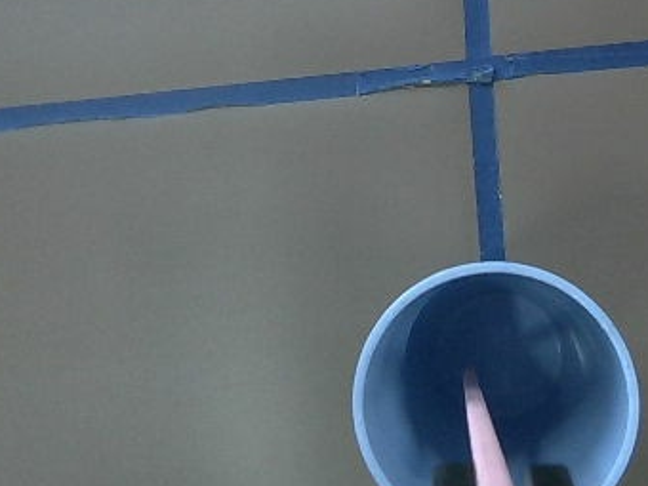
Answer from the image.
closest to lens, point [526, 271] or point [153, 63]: point [526, 271]
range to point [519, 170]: 344 mm
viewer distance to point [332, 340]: 362 mm
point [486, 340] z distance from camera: 343 mm
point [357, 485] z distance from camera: 360 mm
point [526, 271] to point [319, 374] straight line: 135 mm
